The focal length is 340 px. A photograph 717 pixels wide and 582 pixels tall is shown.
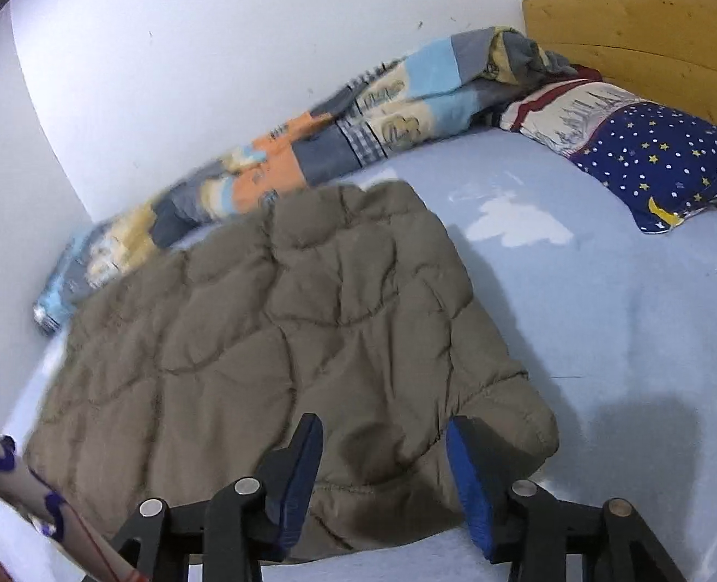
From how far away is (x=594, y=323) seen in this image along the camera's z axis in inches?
8.97

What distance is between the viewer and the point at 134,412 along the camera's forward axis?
0.18 meters

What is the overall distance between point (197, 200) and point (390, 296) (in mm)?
712

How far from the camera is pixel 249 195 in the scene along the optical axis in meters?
0.71

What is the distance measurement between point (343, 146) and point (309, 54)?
1.931ft

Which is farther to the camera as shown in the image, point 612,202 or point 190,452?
point 612,202

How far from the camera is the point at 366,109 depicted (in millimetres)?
729

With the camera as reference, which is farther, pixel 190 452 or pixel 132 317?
pixel 132 317

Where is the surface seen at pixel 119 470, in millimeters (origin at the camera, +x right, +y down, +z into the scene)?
(-159, 107, 152)

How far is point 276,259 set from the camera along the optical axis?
0.26m

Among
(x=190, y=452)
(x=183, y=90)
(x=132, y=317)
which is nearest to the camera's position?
(x=190, y=452)

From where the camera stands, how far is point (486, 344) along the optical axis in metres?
0.16

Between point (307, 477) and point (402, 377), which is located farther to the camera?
point (402, 377)

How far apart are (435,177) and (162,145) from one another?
1.08 metres

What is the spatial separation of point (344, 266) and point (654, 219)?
0.39 metres

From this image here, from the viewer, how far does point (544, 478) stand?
157 millimetres

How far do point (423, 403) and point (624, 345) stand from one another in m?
0.19

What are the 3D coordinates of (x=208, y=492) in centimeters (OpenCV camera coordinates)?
(-8.0, 9.9, 13.7)

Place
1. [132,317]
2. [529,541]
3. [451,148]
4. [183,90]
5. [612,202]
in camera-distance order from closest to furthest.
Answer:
[529,541]
[132,317]
[612,202]
[451,148]
[183,90]

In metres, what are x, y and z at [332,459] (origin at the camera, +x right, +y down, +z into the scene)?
(-0.012, 0.071, 0.130)

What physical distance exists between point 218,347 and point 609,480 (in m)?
0.26

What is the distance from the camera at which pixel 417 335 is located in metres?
0.17

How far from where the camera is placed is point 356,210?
0.956ft
